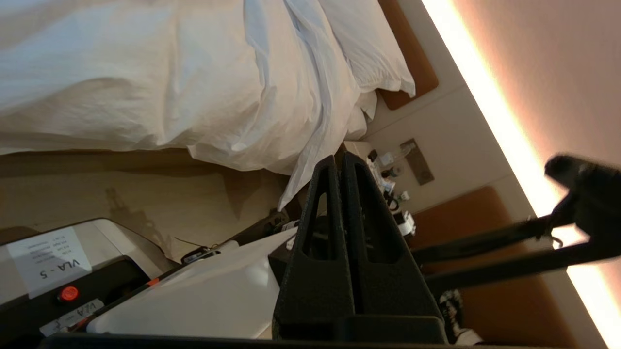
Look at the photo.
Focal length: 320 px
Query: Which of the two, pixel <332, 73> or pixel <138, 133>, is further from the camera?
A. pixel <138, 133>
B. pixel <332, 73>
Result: B
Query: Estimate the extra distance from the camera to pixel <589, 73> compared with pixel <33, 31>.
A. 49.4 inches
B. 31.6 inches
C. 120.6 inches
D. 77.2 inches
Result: B
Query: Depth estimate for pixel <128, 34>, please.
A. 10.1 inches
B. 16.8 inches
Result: B
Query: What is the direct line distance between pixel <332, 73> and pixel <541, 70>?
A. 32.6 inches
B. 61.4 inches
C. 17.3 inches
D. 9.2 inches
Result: A
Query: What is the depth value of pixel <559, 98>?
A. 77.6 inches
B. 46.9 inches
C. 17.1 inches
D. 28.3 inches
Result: B
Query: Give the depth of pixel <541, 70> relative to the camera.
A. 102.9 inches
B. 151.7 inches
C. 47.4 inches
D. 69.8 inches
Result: C
